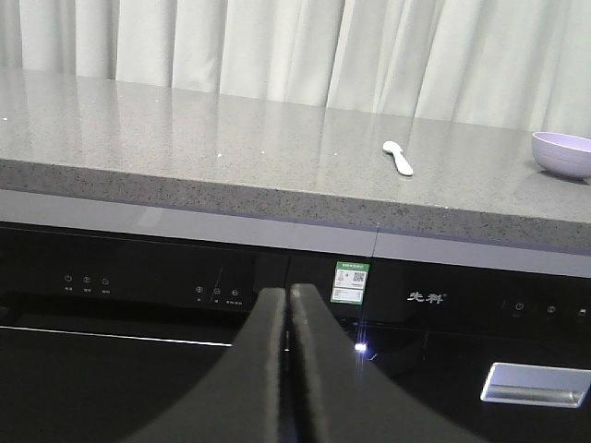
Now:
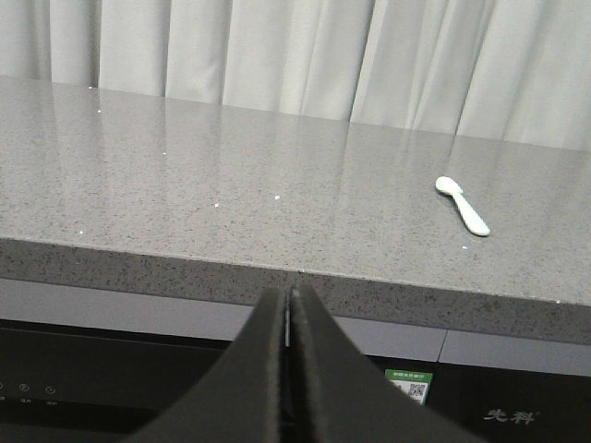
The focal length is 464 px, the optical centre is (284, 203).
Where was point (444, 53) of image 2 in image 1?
[401, 50]
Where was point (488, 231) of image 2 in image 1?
[412, 173]
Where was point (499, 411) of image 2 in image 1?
[417, 293]
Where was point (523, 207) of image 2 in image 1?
[447, 161]
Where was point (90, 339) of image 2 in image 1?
[135, 241]
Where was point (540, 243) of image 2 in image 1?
[449, 180]
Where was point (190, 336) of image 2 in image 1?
[203, 238]
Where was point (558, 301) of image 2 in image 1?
[446, 207]
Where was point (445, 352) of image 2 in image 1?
[377, 248]
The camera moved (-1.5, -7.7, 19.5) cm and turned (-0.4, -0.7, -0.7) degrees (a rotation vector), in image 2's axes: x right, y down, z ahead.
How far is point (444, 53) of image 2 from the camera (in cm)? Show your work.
Match in image 1: (401, 50)
Lens distortion: small
With the camera's turn undone = (401, 50) rotated by (0.4, 0.7, 0.7) degrees = (409, 47)
Disparity in x = 409 - 444 = -35 px
Pixels from centre = 409 - 284 = 125 px
Depth = (focal length * move right - pixels from centre * move ahead) / disparity = (464 * (-1.5) - 125 * 19.5) / (-35) = (-696 - 2437.5) / (-35) = -3133.5 / (-35) = 89.5 cm
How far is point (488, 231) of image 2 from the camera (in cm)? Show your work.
Match in image 1: (412, 173)
Lens distortion: small
With the camera's turn undone = (412, 173) rotated by (0.4, 0.7, 0.7) degrees = (419, 171)
Disparity in x = 419 - 488 = -69 px
Pixels from centre = 419 - 284 = 135 px
Depth = (focal length * move right - pixels from centre * move ahead) / disparity = (464 * (-1.5) - 135 * 19.5) / (-69) = (-696 - 2632.5) / (-69) = -3328.5 / (-69) = 48.2 cm
